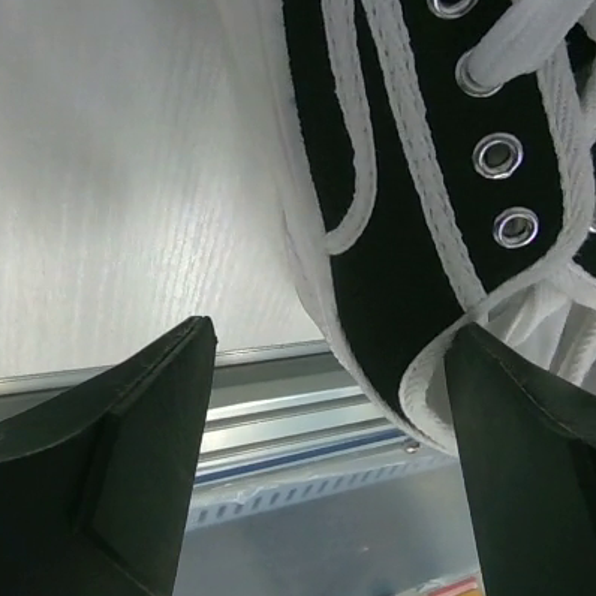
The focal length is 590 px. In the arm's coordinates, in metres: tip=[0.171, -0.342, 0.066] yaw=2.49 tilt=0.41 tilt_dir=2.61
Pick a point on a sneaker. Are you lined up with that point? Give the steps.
Sneaker: pixel (455, 59)
Where the gripper would land: (286, 250)
Gap right in the image: about 0.021 m
Gap up in the image: about 0.073 m
Image right, in the arm's axes = (cos(yaw), sin(yaw)) = (cos(2.49), sin(2.49)) = (-0.795, 0.606)
Image up, in the arm's axes = (-sin(yaw), cos(yaw)) = (-0.606, -0.795)
Move = gap right * image right + gap up * image up = 0.021 * (-0.795, 0.606) + 0.073 * (-0.606, -0.795) = (-0.061, -0.045) m
Goal = tip + move = (0.171, -0.342) + (-0.061, -0.045) = (0.110, -0.387) m
Distance to move = sqrt((-0.061)^2 + (-0.045)^2) = 0.076 m
Lined up (within 0.02 m)? 0.076 >= 0.02, so no
